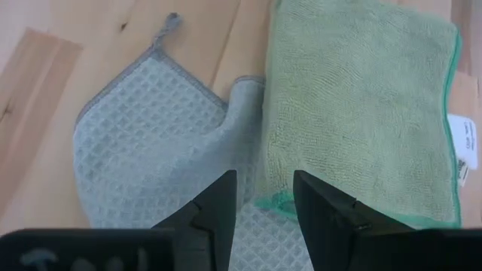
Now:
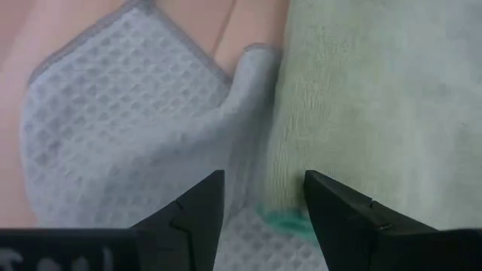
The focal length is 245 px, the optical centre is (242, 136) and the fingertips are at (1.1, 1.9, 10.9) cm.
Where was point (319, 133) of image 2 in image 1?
[300, 137]
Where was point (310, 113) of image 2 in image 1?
[292, 122]
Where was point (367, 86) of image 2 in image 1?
[333, 100]
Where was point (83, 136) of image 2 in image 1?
[119, 156]
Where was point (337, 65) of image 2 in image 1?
[309, 85]
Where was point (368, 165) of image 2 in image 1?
[339, 161]
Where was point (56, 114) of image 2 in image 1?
[98, 141]
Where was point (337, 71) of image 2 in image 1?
[309, 90]
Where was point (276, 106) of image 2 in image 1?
[264, 120]
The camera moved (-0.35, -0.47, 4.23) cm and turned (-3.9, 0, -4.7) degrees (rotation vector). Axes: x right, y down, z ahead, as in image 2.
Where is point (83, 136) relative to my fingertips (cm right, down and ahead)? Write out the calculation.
Match in image 1: (119, 156)
Lens distortion: small
With the camera's turn undone = (119, 156) rotated by (3.9, 0, 4.7) degrees = (119, 129)
Shift in x = 119 - 83 = 36 px
Pixels from centre = 119 - 242 = -123 px
Depth = (focal length · move right - pixels from centre · move ahead) / shift = (245 · (-0.35) - (-123) · 4.23) / 36 = (-85.75 - (-520.29)) / 36 = 434.54 / 36 = 12.1 cm
Right of the camera = (x - centre x) · depth / focal length = (83 - 242) · 12.1 / 245 = -7.9 cm
Down from the camera = (y - centre y) · depth / focal length = (136 - 136) · 12.1 / 245 = 0.0 cm
From the fingertips = (right, down, depth) - fingertips = (-7.9, 0.0, 12.1) - (1.1, 1.9, 10.9) = (-9.0, -1.9, 1.2) cm
Between the fingers? no
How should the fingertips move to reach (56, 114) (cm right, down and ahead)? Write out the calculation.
Match in image 1: (98, 141)
Lens distortion: small
With the camera's turn undone = (98, 141) rotated by (3.9, 0, 4.7) degrees = (98, 112)
Shift in x = 98 - 56 = 42 px
Pixels from centre = 98 - 242 = -144 px
Depth = (focal length · move right - pixels from centre · move ahead) / shift = (245 · (-0.35) - (-144) · 4.23) / 42 = (-85.75 - (-609.12)) / 42 = 523.37 / 42 = 12.5 cm
Right of the camera = (x - centre x) · depth / focal length = (56 - 242) · 12.5 / 245 = -9.5 cm
Down from the camera = (y - centre y) · depth / focal length = (114 - 136) · 12.5 / 245 = -1.1 cm
From the fingertips = (right, down, depth) - fingertips = (-9.5, -1.1, 12.5) - (1.1, 1.9, 10.9) = (-10.6, -3.0, 1.6) cm
Between the fingers? no
